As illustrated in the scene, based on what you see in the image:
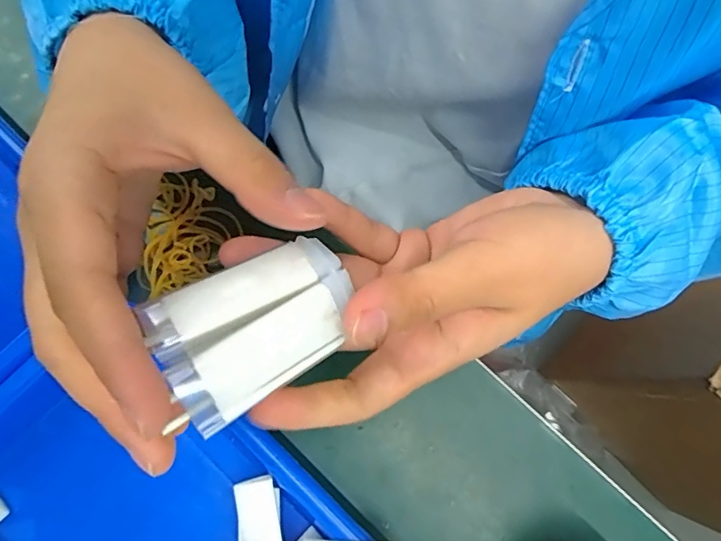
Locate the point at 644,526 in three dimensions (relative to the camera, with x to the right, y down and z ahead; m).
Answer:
(0.148, 0.133, 0.268)

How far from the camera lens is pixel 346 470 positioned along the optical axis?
27.0 cm

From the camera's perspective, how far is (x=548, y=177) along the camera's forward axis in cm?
21.8

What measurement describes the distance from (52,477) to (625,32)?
1.129 ft

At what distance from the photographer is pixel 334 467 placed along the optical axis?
0.886 feet

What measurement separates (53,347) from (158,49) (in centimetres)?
10.8

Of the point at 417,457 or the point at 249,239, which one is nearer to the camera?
the point at 249,239

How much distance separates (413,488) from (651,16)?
0.772ft

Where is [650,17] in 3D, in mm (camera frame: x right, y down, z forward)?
(107, -93, 190)

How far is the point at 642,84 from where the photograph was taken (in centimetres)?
21.0

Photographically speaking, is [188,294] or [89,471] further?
[89,471]

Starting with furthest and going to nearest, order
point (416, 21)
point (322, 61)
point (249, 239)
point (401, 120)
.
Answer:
point (401, 120) → point (322, 61) → point (416, 21) → point (249, 239)

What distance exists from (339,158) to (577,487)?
0.816ft

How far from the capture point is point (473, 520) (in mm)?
262

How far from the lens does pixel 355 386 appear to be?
19.4 cm

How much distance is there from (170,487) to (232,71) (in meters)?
0.22

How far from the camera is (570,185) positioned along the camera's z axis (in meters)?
0.21

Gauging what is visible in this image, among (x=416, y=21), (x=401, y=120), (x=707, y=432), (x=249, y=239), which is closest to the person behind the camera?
(x=249, y=239)

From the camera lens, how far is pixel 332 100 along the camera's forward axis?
1.098ft

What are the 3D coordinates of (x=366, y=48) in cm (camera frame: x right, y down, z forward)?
(0.4, -12.2, 28.3)

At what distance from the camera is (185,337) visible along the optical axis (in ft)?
0.49

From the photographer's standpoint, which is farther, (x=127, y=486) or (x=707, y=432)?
(x=707, y=432)

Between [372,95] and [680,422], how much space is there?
66.6 centimetres
